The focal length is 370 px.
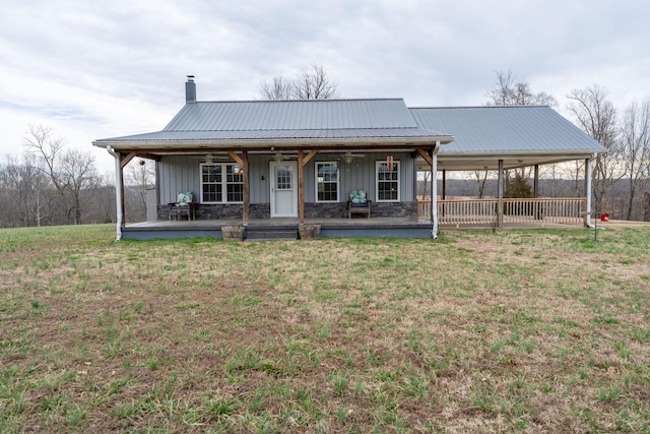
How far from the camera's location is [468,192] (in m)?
30.0

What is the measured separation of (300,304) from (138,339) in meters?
1.69

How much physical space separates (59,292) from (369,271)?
167 inches

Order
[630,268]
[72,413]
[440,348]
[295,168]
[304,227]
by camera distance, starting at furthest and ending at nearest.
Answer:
[295,168] → [304,227] → [630,268] → [440,348] → [72,413]

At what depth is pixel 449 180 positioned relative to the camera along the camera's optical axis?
1261 inches

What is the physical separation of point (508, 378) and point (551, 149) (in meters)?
11.2

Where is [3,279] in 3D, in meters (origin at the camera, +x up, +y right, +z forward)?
(-0.90, -4.69, 5.43)

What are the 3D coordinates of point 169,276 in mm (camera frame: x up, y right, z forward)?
(-901, -2343, 5590)

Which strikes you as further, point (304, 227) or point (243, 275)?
point (304, 227)

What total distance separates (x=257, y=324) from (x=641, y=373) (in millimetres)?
3064

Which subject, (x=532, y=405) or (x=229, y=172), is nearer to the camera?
(x=532, y=405)

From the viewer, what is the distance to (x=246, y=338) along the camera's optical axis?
329 centimetres

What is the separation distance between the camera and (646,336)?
3266mm

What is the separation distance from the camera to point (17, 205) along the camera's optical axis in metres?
33.7

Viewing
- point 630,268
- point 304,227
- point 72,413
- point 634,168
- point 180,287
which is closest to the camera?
point 72,413

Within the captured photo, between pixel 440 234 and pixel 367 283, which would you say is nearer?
pixel 367 283

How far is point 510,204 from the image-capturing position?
1537 cm

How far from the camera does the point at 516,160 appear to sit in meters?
12.7

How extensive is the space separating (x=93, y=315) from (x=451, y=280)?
4.46 m

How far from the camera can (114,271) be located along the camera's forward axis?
233 inches

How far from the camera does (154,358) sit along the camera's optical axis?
2891mm

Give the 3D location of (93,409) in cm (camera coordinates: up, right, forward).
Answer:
(-115, -138, 222)

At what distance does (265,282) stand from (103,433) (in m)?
3.32
